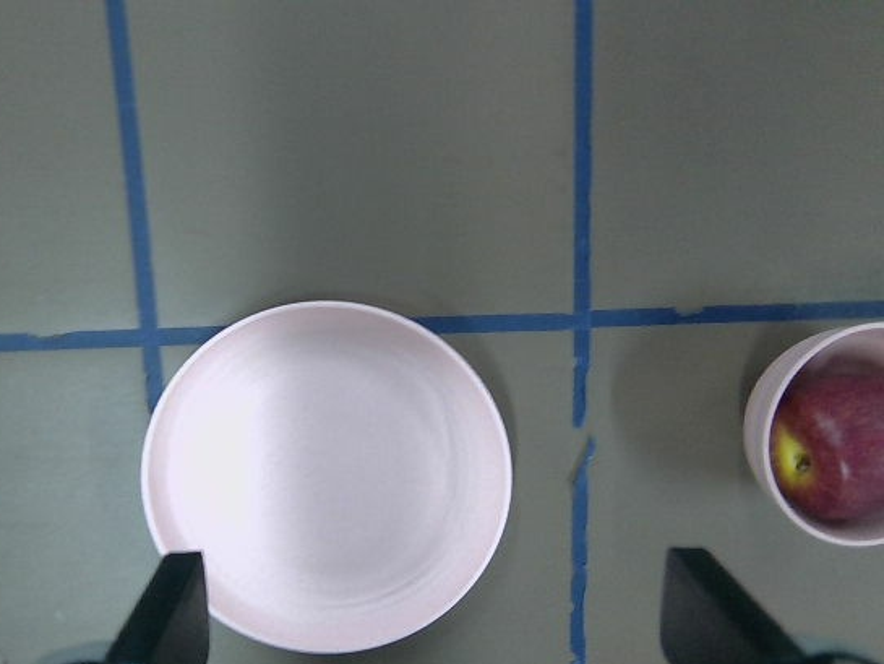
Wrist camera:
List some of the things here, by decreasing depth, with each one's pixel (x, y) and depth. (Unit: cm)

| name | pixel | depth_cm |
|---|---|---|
| pink plate | [339, 473] | 43.1 |
| pink bowl | [823, 353] | 41.3 |
| red apple | [828, 444] | 38.4 |

